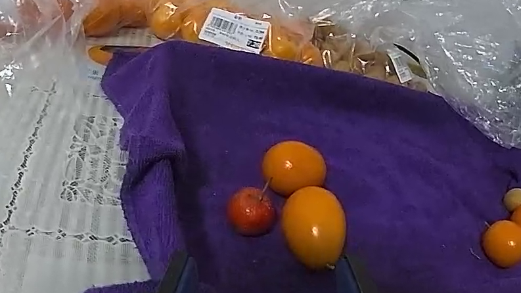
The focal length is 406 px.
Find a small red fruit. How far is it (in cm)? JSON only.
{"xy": [251, 211], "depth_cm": 19.3}
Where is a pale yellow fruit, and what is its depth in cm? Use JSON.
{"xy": [517, 198], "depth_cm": 29.2}
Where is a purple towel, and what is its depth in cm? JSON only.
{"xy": [340, 134], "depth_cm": 30.9}
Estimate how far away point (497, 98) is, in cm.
36.8
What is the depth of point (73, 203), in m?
0.184
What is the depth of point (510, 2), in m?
0.292
